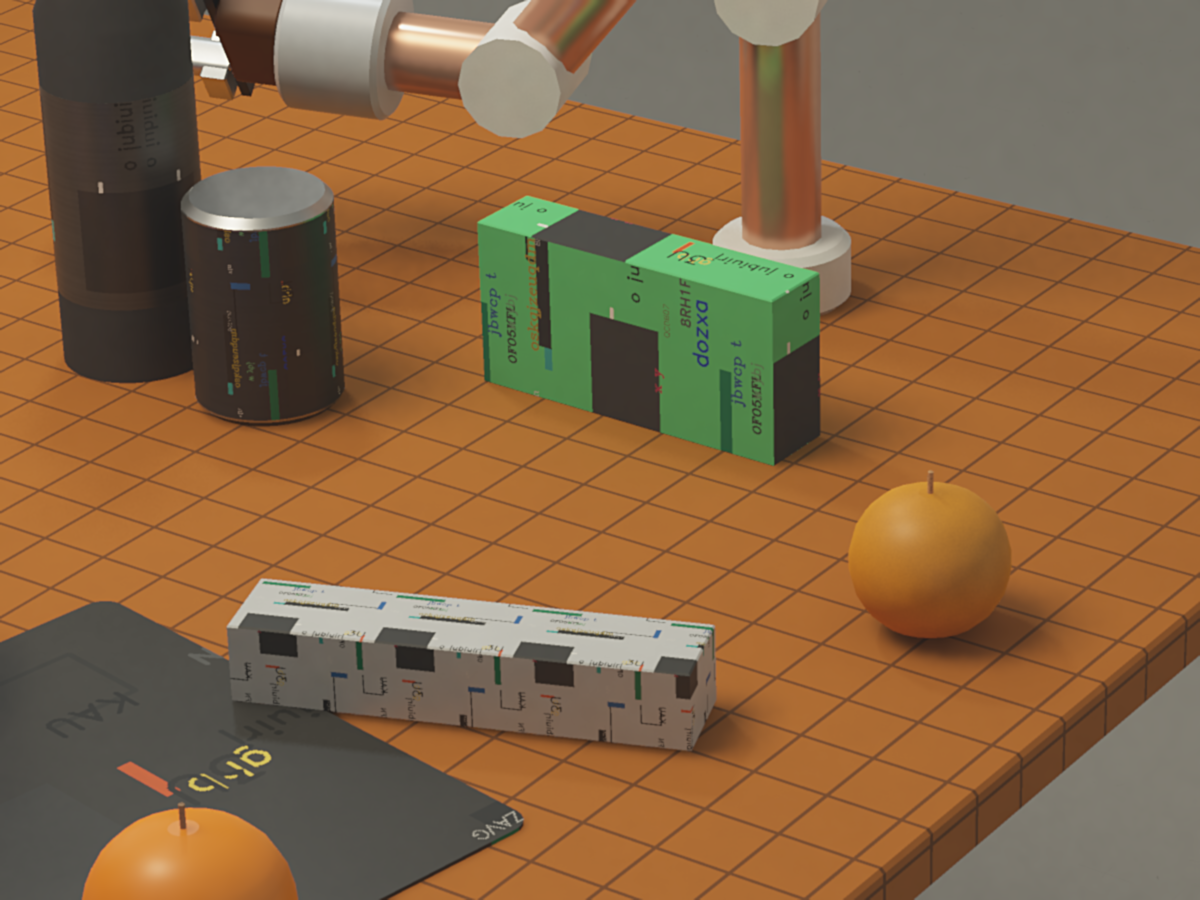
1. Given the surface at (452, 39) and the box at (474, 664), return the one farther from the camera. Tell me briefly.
The surface at (452, 39) is the farther one.
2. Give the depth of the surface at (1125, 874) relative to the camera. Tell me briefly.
The depth is 323 cm.
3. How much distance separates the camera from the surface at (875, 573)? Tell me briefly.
The camera is 183 cm from the surface at (875, 573).
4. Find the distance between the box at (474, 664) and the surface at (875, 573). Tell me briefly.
They're about 18 cm apart.
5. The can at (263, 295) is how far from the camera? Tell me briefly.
It's about 203 cm away.
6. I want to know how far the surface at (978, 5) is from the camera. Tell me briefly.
Around 496 cm.
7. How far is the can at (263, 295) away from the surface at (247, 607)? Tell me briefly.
Close to 26 cm.
